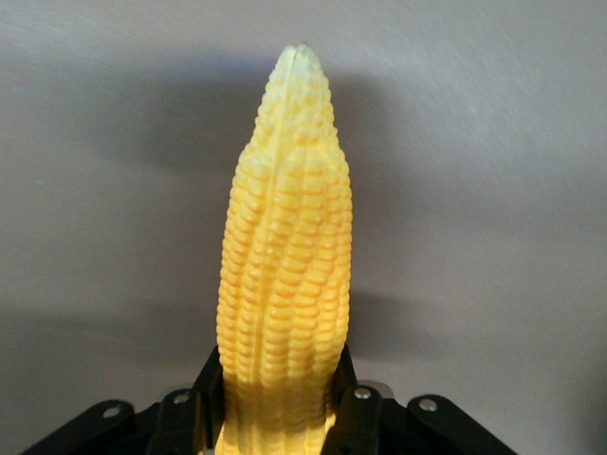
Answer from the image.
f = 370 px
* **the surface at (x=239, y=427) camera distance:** 4.9 inches
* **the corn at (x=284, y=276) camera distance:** 4.2 inches
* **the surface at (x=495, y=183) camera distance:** 5.4 inches
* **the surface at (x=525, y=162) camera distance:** 5.2 inches
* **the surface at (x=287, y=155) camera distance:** 4.0 inches
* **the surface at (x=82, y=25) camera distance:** 5.1 inches
